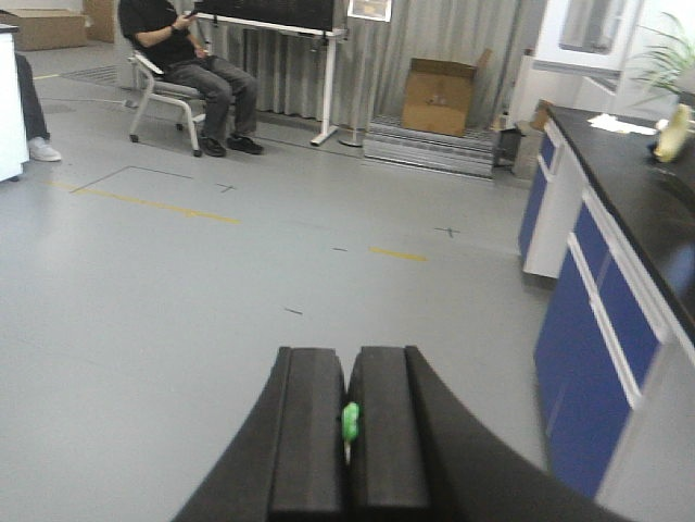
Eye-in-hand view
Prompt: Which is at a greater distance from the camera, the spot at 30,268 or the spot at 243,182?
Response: the spot at 243,182

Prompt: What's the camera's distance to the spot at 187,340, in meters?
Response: about 1.81m

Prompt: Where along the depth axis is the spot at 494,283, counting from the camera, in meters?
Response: about 2.47m

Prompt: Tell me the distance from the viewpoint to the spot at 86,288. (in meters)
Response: about 2.03m

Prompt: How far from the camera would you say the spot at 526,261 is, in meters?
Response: about 2.44m

